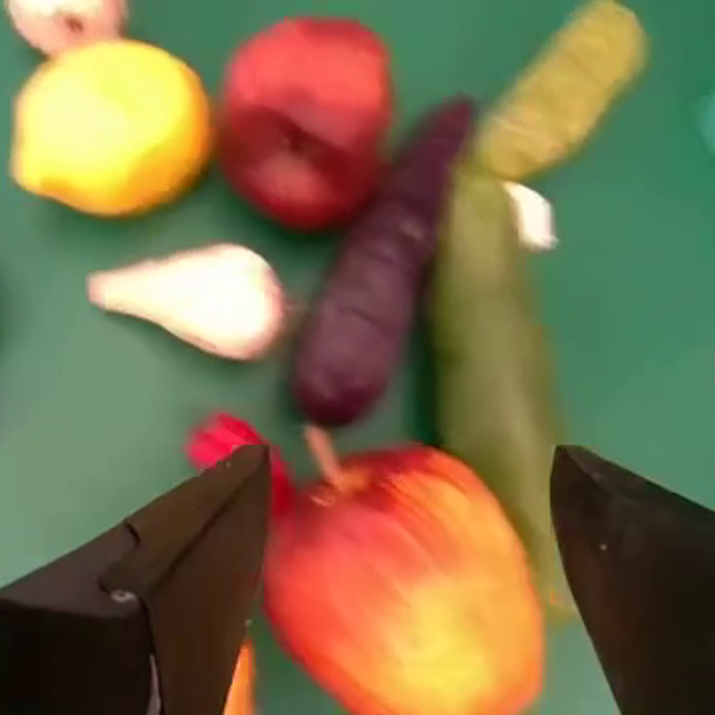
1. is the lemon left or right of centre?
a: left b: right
a
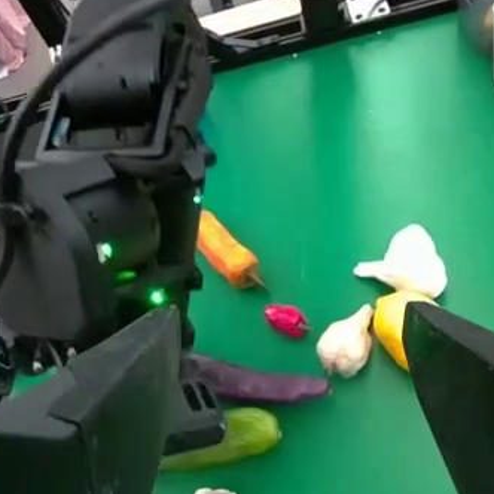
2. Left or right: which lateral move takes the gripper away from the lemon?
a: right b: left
b
